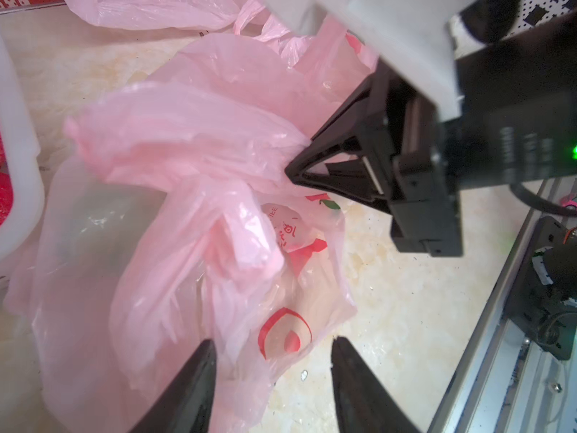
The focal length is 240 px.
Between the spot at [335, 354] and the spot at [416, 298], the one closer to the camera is the spot at [335, 354].
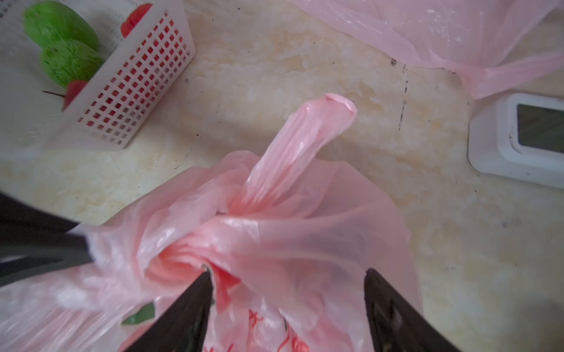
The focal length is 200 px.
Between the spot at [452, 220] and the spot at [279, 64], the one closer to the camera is the spot at [452, 220].
